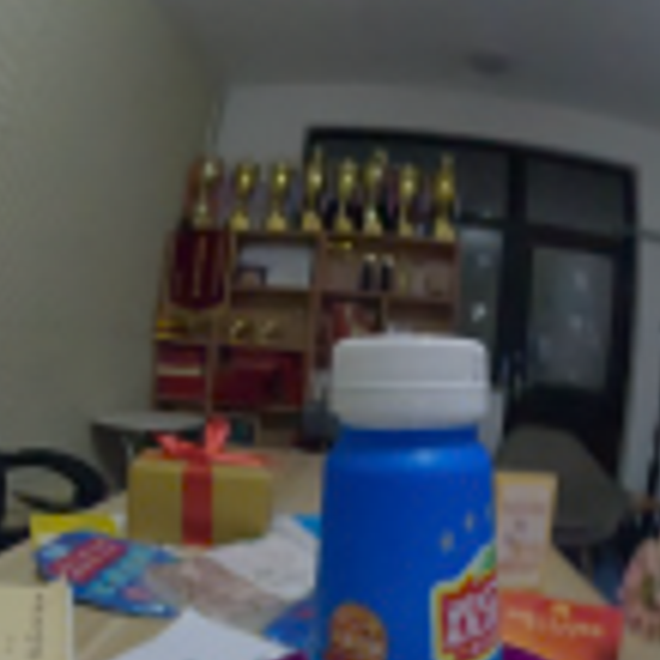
[request] Does the red box at pixel (196, 487) sit beyond the 0.3 m mark from the camera? Return a boolean.
[reply] True
[request] How much distance separates the camera from the spot at (148, 614) in m? Digits only.
[reply] 0.42
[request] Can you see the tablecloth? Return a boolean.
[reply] False
